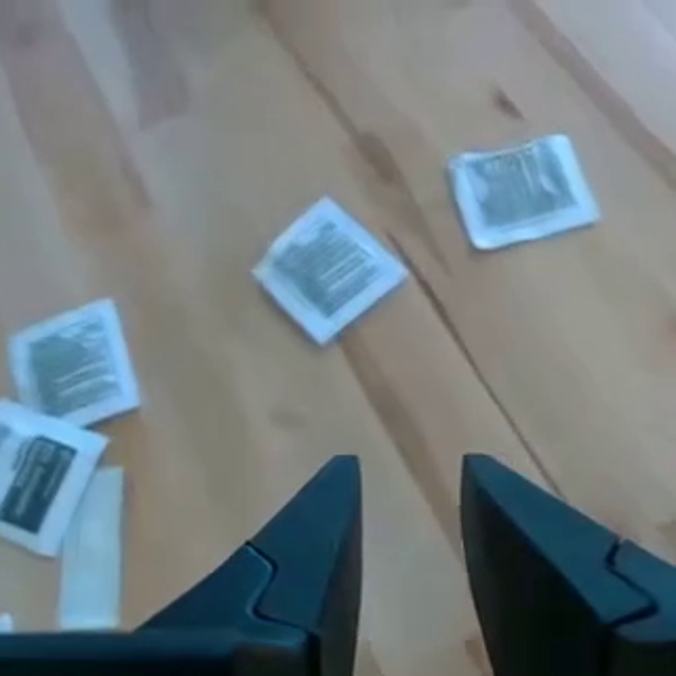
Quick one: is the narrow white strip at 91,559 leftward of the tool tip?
yes
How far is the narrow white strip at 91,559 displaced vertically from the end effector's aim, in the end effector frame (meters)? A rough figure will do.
down by 0.11 m
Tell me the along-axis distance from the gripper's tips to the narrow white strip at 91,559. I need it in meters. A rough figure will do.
0.13 m
